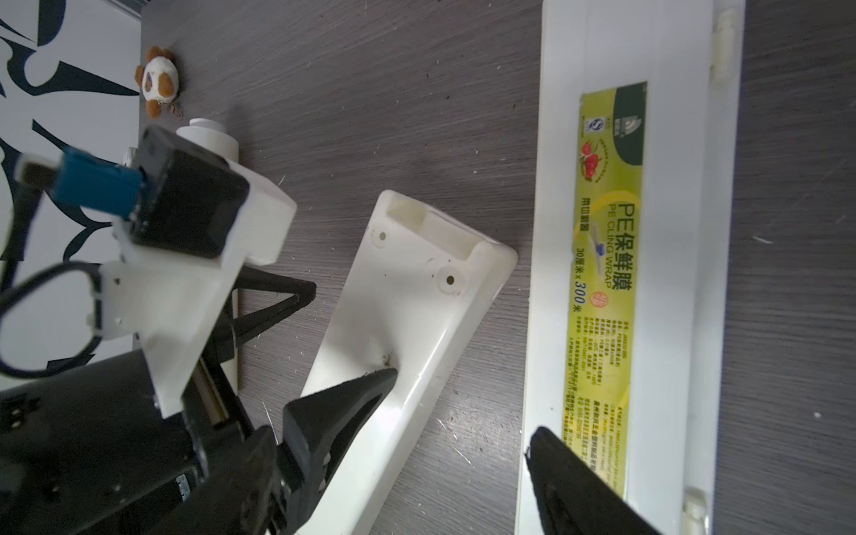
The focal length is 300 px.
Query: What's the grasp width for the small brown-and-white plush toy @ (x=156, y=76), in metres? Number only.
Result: 0.065
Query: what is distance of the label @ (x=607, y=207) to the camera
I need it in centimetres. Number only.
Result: 15.5
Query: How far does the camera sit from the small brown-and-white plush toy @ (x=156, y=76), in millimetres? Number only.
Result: 464
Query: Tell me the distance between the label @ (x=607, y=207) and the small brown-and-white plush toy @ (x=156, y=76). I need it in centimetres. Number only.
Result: 64.2
